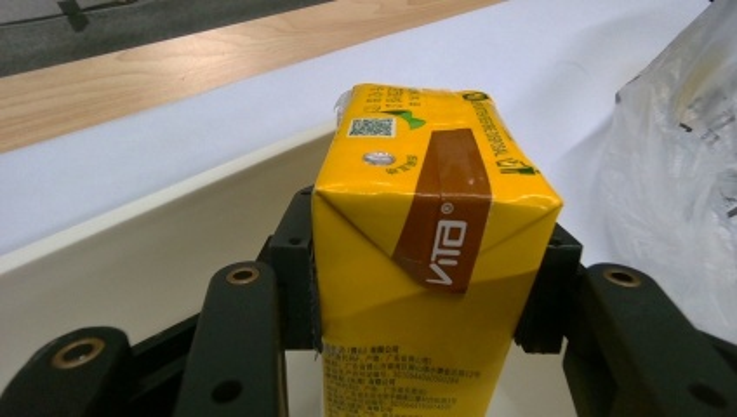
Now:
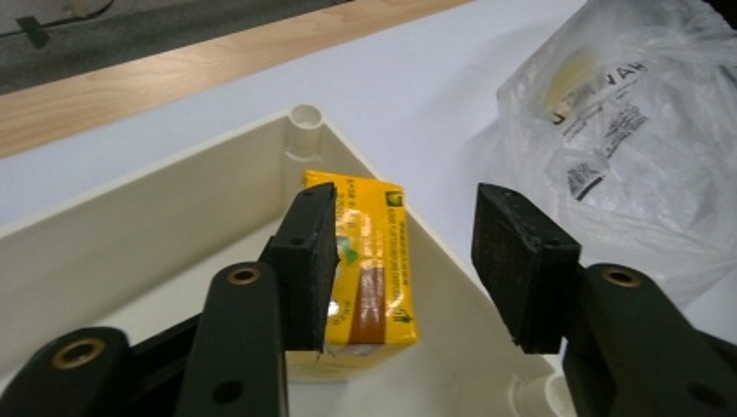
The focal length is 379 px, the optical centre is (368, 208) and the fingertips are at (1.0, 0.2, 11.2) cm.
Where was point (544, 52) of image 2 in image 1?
[689, 43]
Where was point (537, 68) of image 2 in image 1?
[683, 64]
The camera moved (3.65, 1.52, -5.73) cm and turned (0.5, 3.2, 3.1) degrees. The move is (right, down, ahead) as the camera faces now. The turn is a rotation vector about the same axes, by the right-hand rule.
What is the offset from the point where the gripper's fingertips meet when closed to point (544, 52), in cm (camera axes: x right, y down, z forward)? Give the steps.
In image 1: (689, 43)
Lens distortion: small
With the camera's turn undone = (689, 43) rotated by (-0.5, -3.2, -3.1) degrees = (644, 38)
Parallax in x = 644 - 544 = 100 px
Pixels from centre = 644 - 368 = 276 px
Depth = (focal length * move right - pixels from centre * move ahead) / parallax = (379 * 3.65 - 276 * (-5.73)) / 100 = (1383.35 - (-1581.48)) / 100 = 2964.83 / 100 = 29.6 cm
Right of the camera ~ 13.9 cm
Down from the camera ~ -12.3 cm
From the fingertips = (right, down, depth) - fingertips = (13.9, -12.3, 29.6) - (1.0, 0.2, 11.2) = (12.9, -12.5, 18.4) cm
Between the fingers? no
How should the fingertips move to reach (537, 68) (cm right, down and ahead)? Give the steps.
In image 1: (683, 64)
Lens distortion: small
With the camera's turn undone = (683, 64) rotated by (-0.5, -3.2, -3.1) degrees = (640, 58)
Parallax in x = 640 - 537 = 103 px
Pixels from centre = 640 - 368 = 272 px
Depth = (focal length * move right - pixels from centre * move ahead) / parallax = (379 * 3.65 - 272 * (-5.73)) / 103 = (1383.35 - (-1558.56)) / 103 = 2941.91 / 103 = 28.6 cm
Right of the camera ~ 12.8 cm
Down from the camera ~ -10.7 cm
From the fingertips = (right, down, depth) - fingertips = (12.8, -10.7, 28.6) - (1.0, 0.2, 11.2) = (11.8, -10.9, 17.4) cm
Between the fingers? no
